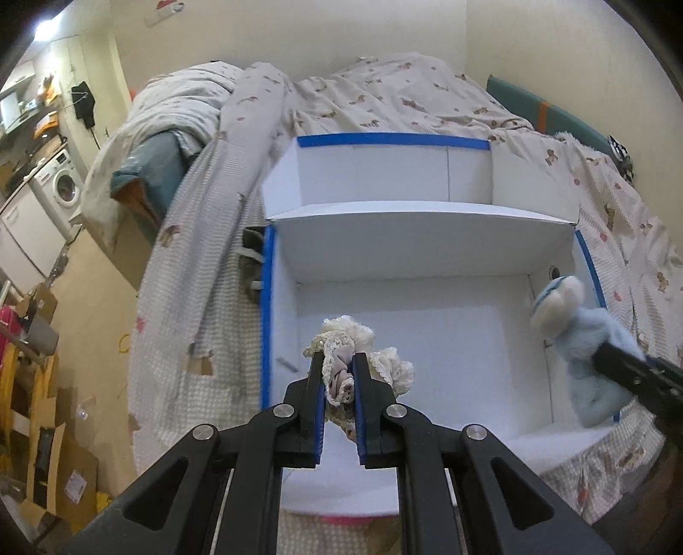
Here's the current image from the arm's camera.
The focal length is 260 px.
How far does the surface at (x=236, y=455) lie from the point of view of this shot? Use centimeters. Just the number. 6.4
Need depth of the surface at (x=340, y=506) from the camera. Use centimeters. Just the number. 13.6
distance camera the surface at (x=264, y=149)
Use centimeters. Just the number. 57.1
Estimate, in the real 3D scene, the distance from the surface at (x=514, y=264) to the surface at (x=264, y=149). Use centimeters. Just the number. 59.4
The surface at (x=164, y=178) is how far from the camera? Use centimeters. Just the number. 37.8
